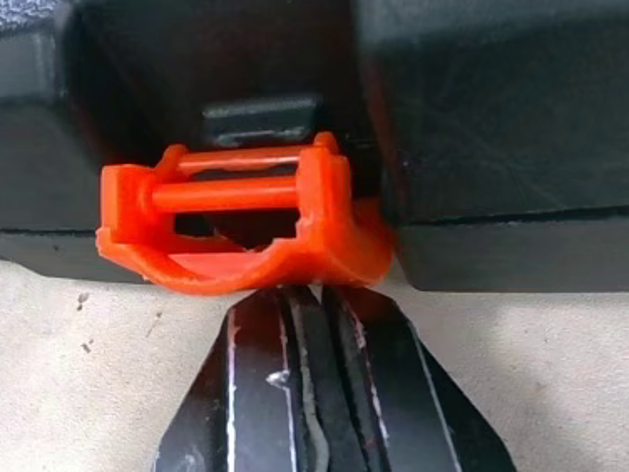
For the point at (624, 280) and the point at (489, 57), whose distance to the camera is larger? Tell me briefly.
Probably the point at (624, 280).
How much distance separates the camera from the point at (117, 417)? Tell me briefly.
About 10.8 centimeters.
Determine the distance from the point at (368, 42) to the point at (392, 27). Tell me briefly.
Roughly 0.3 centimeters.
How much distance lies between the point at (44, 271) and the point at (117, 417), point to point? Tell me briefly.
3.5 centimeters or so.
